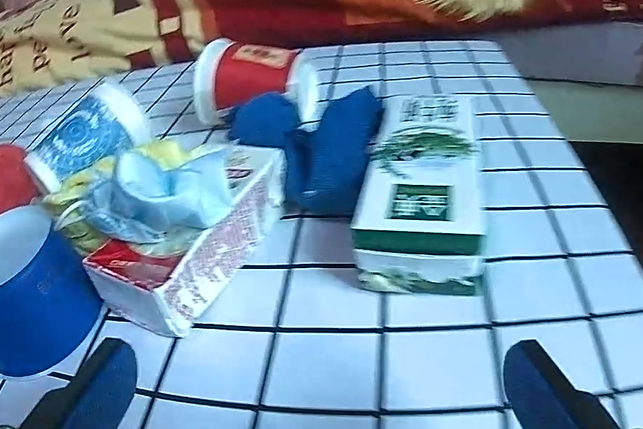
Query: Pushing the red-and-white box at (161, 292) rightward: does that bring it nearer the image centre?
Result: yes
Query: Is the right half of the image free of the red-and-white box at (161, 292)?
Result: yes
